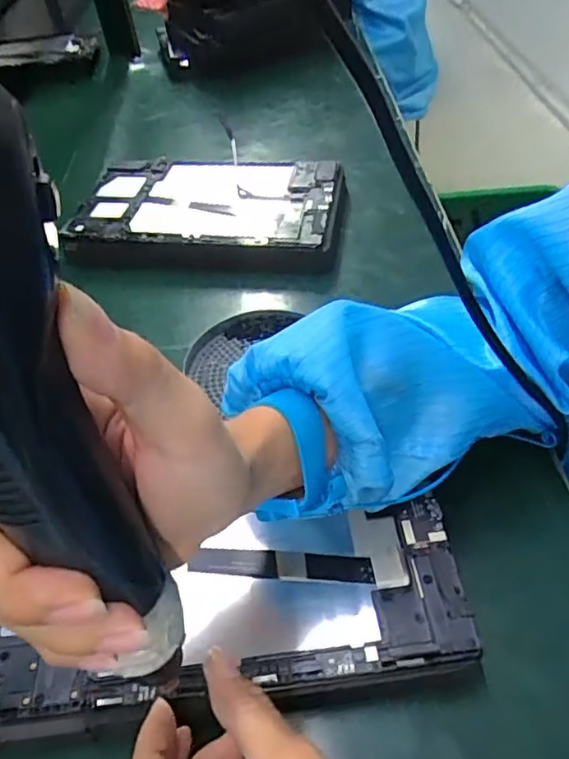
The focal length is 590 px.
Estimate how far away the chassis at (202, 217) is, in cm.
55.8
